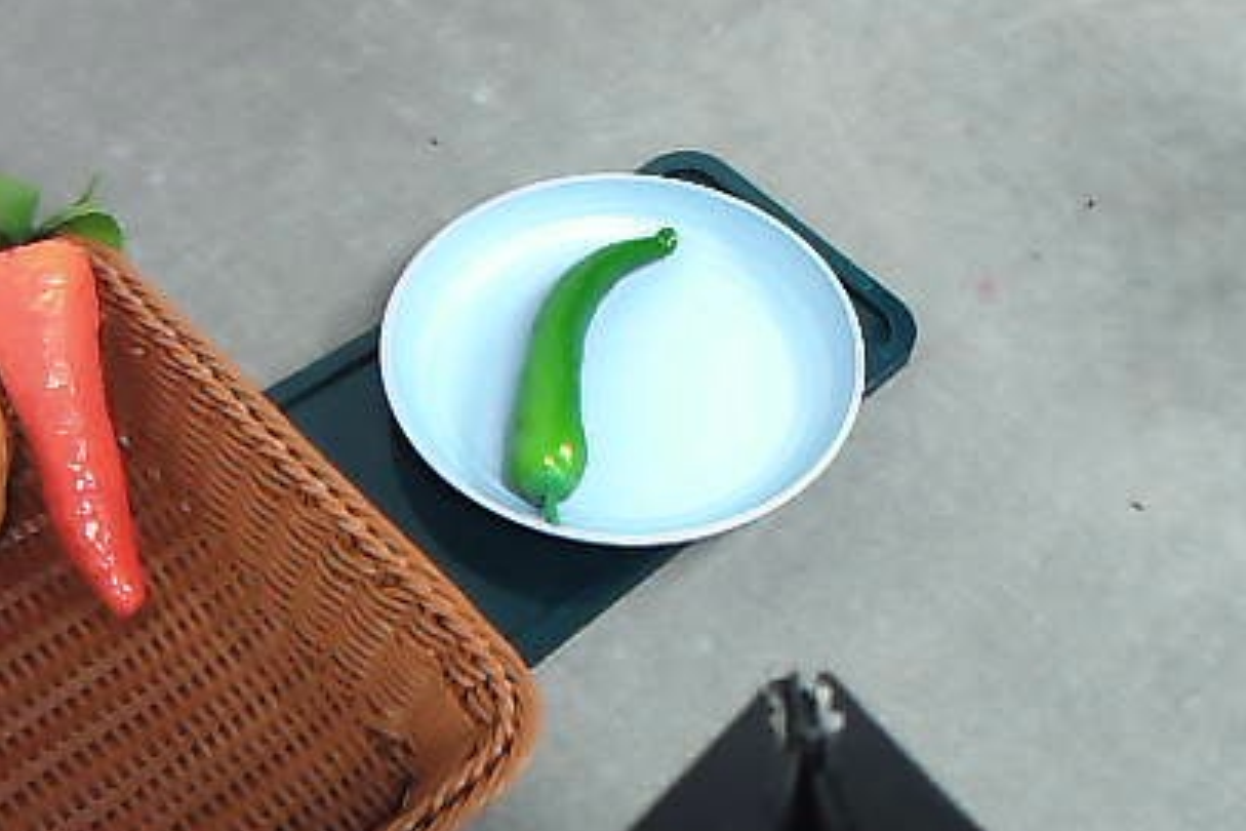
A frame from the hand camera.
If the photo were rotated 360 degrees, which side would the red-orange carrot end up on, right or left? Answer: left
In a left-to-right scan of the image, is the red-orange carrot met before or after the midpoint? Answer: before
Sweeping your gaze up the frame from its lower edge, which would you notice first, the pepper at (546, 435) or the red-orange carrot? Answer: the pepper
